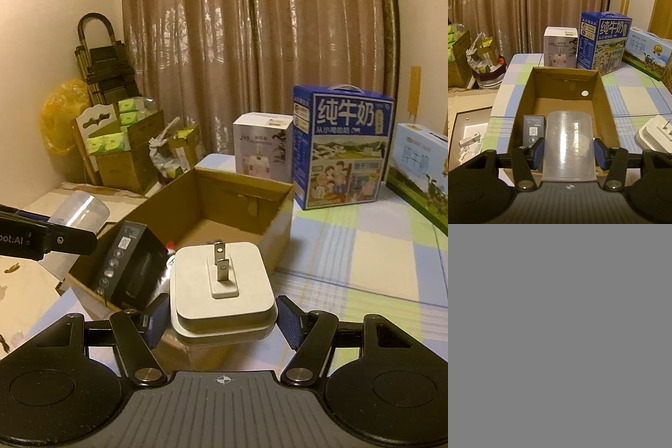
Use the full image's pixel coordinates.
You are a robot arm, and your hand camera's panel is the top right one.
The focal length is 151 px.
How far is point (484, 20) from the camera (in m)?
1.27
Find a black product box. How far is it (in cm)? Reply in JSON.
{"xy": [534, 130], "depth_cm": 28.8}
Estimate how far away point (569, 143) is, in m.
0.13
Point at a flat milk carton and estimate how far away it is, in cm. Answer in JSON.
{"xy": [648, 53], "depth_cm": 67.9}
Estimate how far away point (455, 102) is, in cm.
83.5
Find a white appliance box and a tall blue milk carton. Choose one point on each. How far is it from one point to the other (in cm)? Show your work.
White appliance box: at (560, 46), depth ≈ 56.8 cm
Tall blue milk carton: at (602, 41), depth ≈ 53.8 cm
Offset in the image plane ≈ 16.5 cm
Depth offset = 56.8 − 53.8 = 3.0 cm
Straight-line distance = √(offset in the image plane² + depth offset²) = √(16.5² + 3.0²) = 16.8 cm
